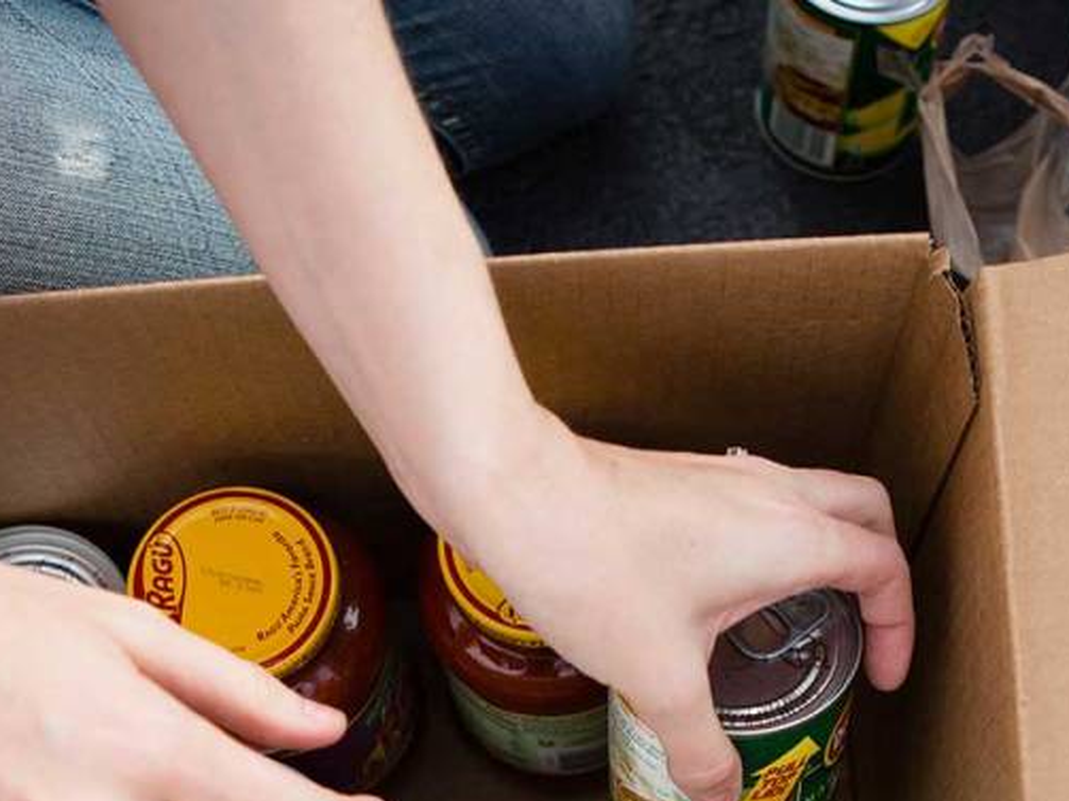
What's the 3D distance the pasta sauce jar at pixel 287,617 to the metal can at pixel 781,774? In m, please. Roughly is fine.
0.16
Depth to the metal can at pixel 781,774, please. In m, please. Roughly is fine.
0.73
